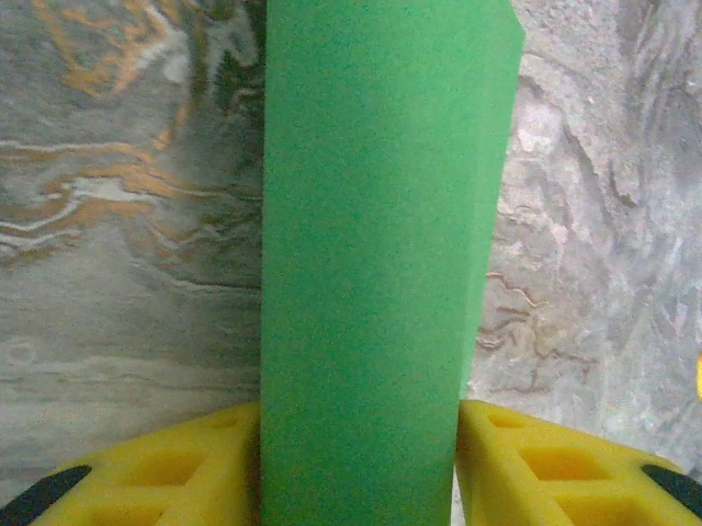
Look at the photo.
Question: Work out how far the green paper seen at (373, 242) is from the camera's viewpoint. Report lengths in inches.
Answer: Estimated at 2.4 in.

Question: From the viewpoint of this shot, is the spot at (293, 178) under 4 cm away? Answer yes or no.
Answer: no

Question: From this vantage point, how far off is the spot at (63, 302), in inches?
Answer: It's 2.6 in away.

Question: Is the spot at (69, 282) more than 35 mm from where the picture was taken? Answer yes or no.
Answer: yes

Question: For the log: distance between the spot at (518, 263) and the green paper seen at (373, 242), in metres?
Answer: Approximately 0.098 m.

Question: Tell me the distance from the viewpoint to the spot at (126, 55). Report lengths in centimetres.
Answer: It's roughly 6.3 cm from the lens.

